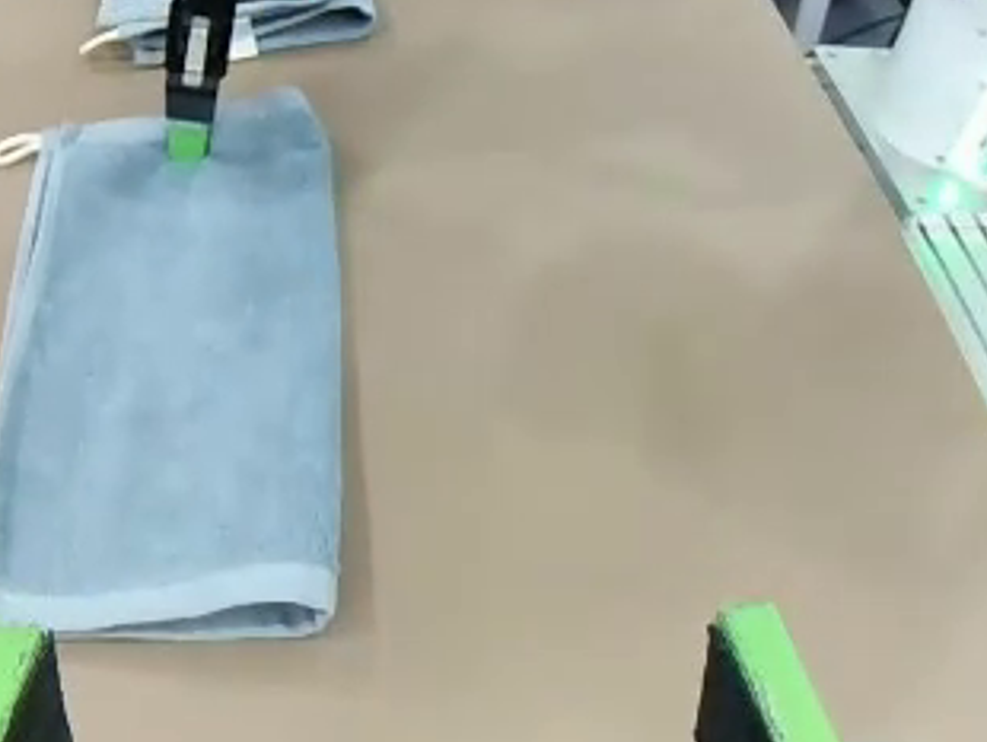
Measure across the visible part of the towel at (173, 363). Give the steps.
Physical size ≈ 16.9 cm
Edges: (2, 361), (342, 366)
Apparent size = √((342 - 2)² + (366 - 361)²) = 340 px
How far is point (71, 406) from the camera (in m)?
0.539
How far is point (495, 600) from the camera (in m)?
0.472
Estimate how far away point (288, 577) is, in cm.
47.4
